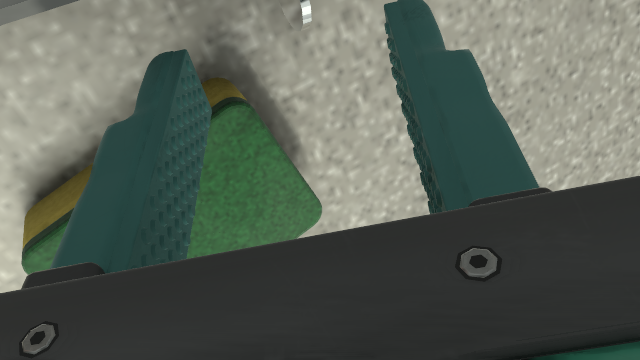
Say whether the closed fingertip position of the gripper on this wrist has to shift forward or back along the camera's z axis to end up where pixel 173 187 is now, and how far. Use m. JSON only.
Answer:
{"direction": "back", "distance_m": 0.034}

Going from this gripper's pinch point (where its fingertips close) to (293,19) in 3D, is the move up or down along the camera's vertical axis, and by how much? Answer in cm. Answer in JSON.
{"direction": "up", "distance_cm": 2.1}

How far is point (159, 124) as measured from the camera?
0.395ft

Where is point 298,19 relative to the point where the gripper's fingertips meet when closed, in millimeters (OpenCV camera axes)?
(0, -19, 32)

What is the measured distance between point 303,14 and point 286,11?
1.6 cm

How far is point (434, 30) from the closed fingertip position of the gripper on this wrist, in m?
0.04

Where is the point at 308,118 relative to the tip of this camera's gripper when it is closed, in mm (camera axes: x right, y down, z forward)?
(2, 5, 93)

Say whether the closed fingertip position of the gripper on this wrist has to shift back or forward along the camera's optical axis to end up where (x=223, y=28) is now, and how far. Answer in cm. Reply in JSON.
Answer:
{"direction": "forward", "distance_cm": 6.3}

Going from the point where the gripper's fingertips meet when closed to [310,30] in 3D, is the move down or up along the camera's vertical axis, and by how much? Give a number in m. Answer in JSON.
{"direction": "up", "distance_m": 0.028}

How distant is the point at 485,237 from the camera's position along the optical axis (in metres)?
0.06

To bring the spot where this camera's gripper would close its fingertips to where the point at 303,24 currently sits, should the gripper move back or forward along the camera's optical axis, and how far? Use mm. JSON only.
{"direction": "forward", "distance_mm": 30}

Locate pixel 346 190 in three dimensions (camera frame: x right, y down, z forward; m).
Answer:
(0.012, 0.005, 0.268)

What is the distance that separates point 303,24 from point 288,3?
0.01 meters

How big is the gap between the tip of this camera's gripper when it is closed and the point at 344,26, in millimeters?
88

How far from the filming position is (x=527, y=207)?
65mm

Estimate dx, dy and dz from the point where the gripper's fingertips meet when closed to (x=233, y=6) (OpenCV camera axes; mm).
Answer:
(-25, -32, 60)

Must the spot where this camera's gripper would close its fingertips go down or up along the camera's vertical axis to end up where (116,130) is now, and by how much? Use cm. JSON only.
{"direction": "down", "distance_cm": 2.1}

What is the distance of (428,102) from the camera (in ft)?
0.35

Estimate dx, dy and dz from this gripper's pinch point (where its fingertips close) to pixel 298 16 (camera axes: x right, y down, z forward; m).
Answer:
(0.000, -0.020, 0.030)
